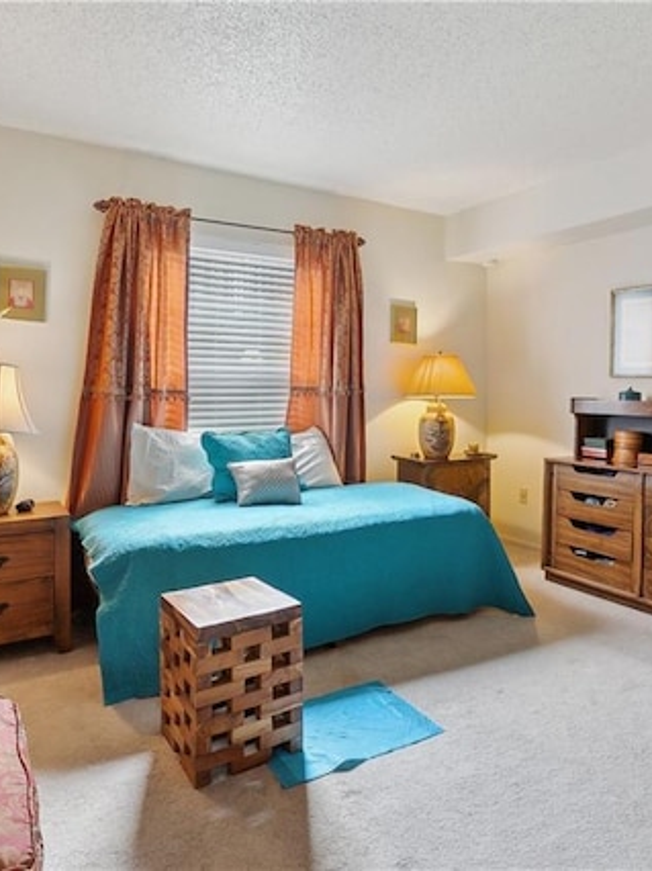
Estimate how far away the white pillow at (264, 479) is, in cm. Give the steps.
Edge pixels: (234, 481), (299, 482)
Physical span ≈ 34.6 cm
Span in the image = sqrt((299 - 234)^2 + (482 - 481)^2) = 65 px
Focal length ≈ 630 px
Distance from the camera = focal length * physical span / span in the image = 630 * 34.6 / 65 = 335.4 cm
